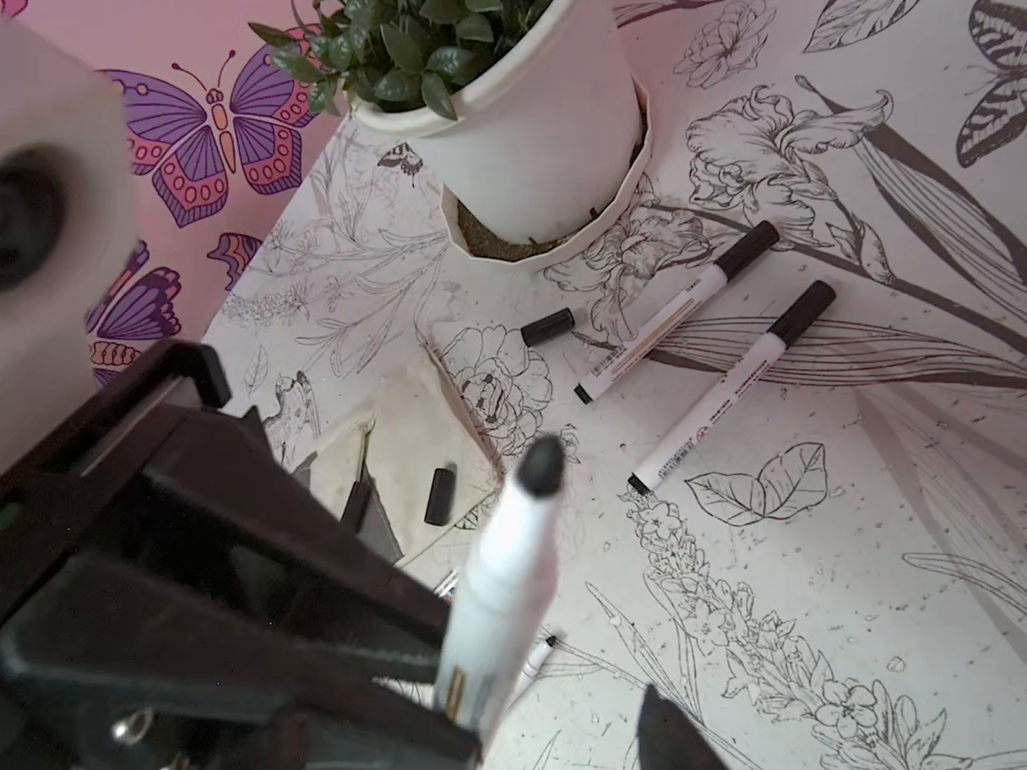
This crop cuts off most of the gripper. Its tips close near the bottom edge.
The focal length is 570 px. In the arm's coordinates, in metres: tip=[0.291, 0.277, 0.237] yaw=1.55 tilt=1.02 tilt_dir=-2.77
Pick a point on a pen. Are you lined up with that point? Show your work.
Pen: pixel (690, 430)
Spot straight below the gripper: (485, 735)
Gap right in the image ≈ 0.013 m
Gap up in the image ≈ 0.126 m
Image right, in the arm's axes = (cos(yaw), sin(yaw)) = (cos(1.55), sin(1.55)) = (0.021, 1.000)
Image up, in the arm's axes = (-sin(yaw), cos(yaw)) = (-1.000, 0.021)
Move = gap right × image right + gap up × image up = 0.013 × (0.021, 1.000) + 0.126 × (-1.000, 0.021) = (-0.126, 0.016) m
Target = tip + move = (0.291, 0.277) + (-0.126, 0.016) = (0.165, 0.293) m
Distance to move = √((-0.126)² + 0.016²) = 0.127 m
Lined up (within 0.02 m)? 0.127 ≥ 0.02, so no
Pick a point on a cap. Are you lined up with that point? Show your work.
Cap: pixel (814, 300)
Spot straight below the gripper: (485, 735)
Gap right in the image ≈ 0.083 m
Gap up in the image ≈ 0.178 m
Image right, in the arm's axes = (cos(yaw), sin(yaw)) = (cos(1.55), sin(1.55)) = (0.021, 1.000)
Image up, in the arm's axes = (-sin(yaw), cos(yaw)) = (-1.000, 0.021)
Move = gap right × image right + gap up × image up = 0.083 × (0.021, 1.000) + 0.178 × (-1.000, 0.021) = (-0.176, 0.087) m
Target = tip + move = (0.291, 0.277) + (-0.176, 0.087) = (0.115, 0.364) m
Distance to move = √((-0.176)² + 0.087²) = 0.196 m
Lined up (within 0.02 m)? 0.196 ≥ 0.02, so no
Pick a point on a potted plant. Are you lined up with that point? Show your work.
Potted plant: pixel (464, 39)
Spot straight below the gripper: (485, 735)
Gap right in the image ≈ -0.039 m
Gap up in the image ≈ 0.288 m
Image right, in the arm's axes = (cos(yaw), sin(yaw)) = (cos(1.55), sin(1.55)) = (0.021, 1.000)
Image up, in the arm's axes = (-sin(yaw), cos(yaw)) = (-1.000, 0.021)
Move = gap right × image right + gap up × image up = -0.039 × (0.021, 1.000) + 0.288 × (-1.000, 0.021) = (-0.289, -0.033) m
Target = tip + move = (0.291, 0.277) + (-0.289, -0.033) = (0.002, 0.244) m
Distance to move = √((-0.289)² + (-0.033)²) = 0.291 m
Lined up (within 0.02 m)? 0.291 ≥ 0.02, so no
